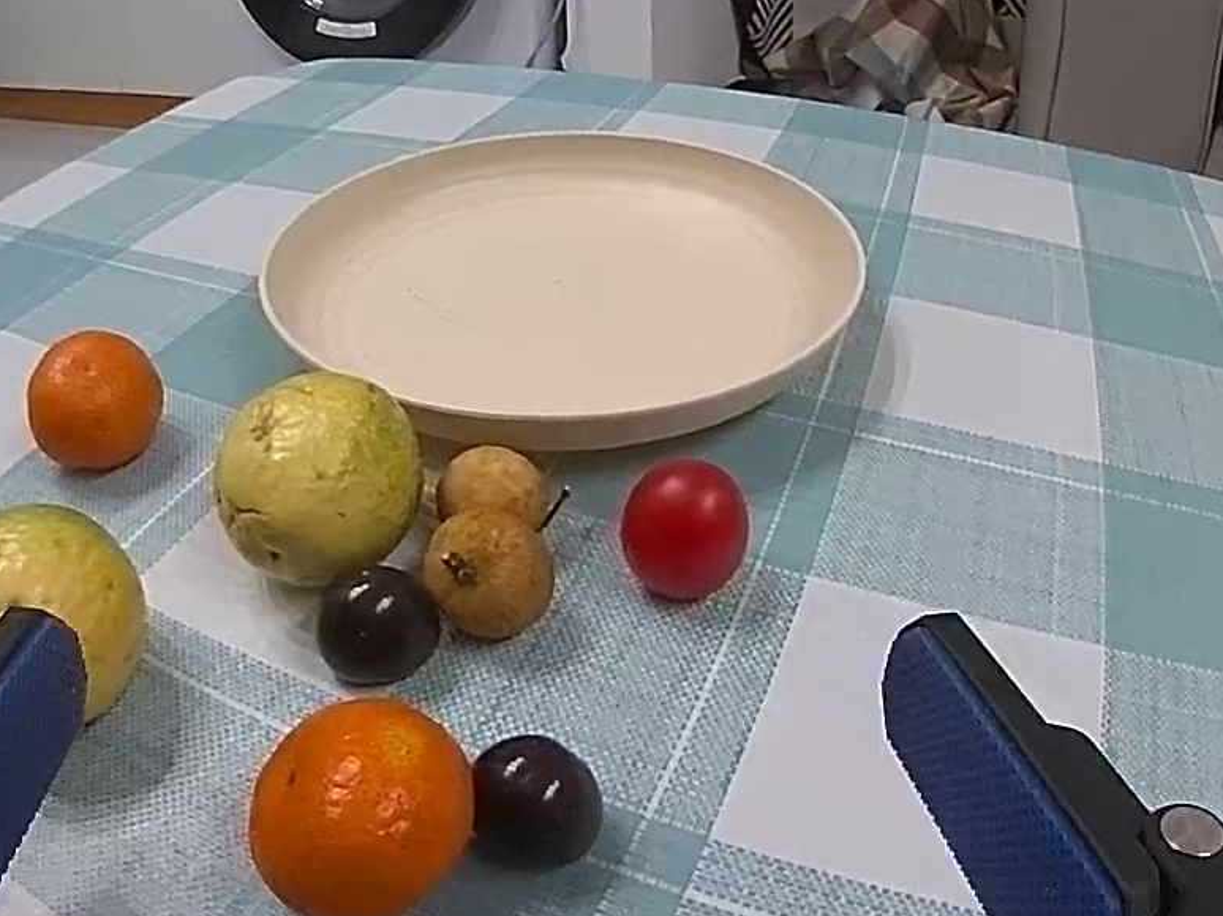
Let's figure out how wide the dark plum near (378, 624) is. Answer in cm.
Approximately 2.7 centimetres
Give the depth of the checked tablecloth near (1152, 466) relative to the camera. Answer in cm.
Approximately 23.6 centimetres
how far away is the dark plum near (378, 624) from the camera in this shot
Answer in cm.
Approximately 19.4 centimetres
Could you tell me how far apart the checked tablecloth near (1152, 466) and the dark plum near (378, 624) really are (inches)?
Approximately 8.8 inches
